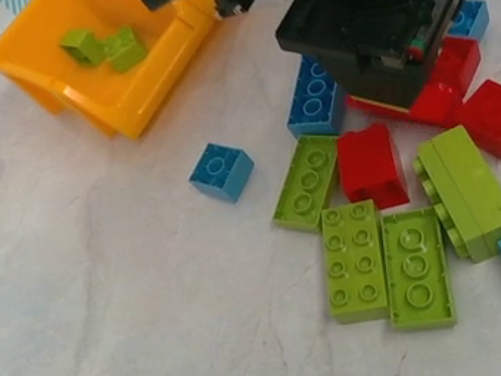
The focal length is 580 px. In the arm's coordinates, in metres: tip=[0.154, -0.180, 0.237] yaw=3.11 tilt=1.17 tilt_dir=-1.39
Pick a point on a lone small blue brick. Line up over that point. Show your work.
Lone small blue brick: at (223, 170)
Spot straight below the gripper: below the image
Gap right in the image: about -0.118 m
Gap up in the image: about 0.193 m
Image right, in the arm's axes = (cos(yaw), sin(yaw)) = (cos(3.11), sin(3.11)) = (-1.000, 0.032)
Image up, in the arm's axes = (-sin(yaw), cos(yaw)) = (-0.032, -1.000)
Move = gap right * image right + gap up * image up = -0.118 * (-1.000, 0.032) + 0.193 * (-0.032, -1.000) = (0.112, -0.197) m
New position = tip + move = (0.154, -0.180) + (0.112, -0.197) = (0.266, -0.377) m
Distance to move = sqrt(0.112^2 + (-0.197)^2) = 0.227 m
Already lined up (within 0.02 m)? 0.227 >= 0.02, so no
